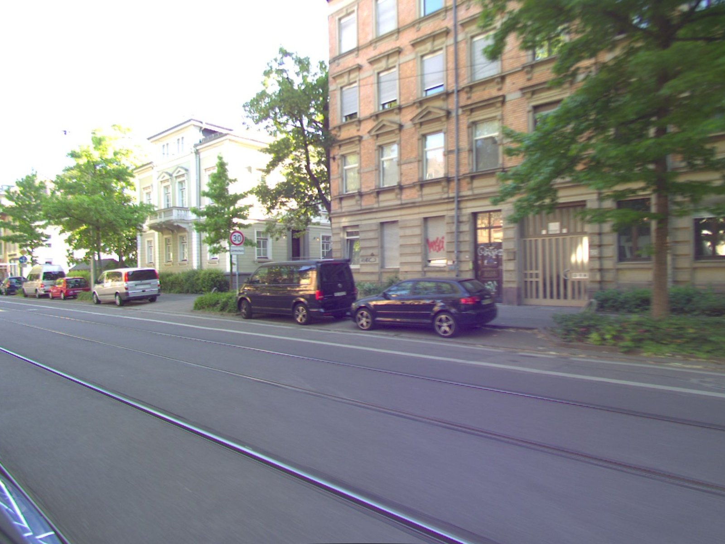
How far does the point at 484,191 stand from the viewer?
1730 centimetres

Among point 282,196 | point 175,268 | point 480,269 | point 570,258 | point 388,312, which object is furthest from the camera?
point 175,268

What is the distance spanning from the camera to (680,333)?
8197 millimetres

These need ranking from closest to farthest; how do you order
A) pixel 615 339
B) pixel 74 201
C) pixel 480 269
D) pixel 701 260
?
pixel 615 339
pixel 701 260
pixel 480 269
pixel 74 201

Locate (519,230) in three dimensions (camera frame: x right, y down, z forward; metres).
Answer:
(5.81, -1.47, 16.61)

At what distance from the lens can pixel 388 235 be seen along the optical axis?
2071 centimetres

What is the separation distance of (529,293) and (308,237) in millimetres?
20383

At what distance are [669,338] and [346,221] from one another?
1557 cm

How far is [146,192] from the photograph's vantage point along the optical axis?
120 feet

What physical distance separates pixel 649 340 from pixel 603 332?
35.2 inches

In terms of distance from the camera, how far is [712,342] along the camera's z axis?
7935 millimetres

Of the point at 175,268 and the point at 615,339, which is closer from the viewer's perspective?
the point at 615,339

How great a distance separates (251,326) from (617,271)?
38.8 feet

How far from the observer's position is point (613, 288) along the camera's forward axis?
14.1m

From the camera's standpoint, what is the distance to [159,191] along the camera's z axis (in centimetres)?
3466

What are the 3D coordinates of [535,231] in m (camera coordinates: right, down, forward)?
(6.29, -1.41, 16.34)

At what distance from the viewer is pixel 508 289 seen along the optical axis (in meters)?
16.7

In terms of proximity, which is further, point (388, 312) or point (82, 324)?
point (82, 324)

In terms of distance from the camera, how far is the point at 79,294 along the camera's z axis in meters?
28.8

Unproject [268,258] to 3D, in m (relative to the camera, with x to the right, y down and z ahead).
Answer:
(-6.47, -0.94, 31.24)

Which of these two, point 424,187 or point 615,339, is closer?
point 615,339

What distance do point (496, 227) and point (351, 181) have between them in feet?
26.1

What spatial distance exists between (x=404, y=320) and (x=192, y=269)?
2346 cm
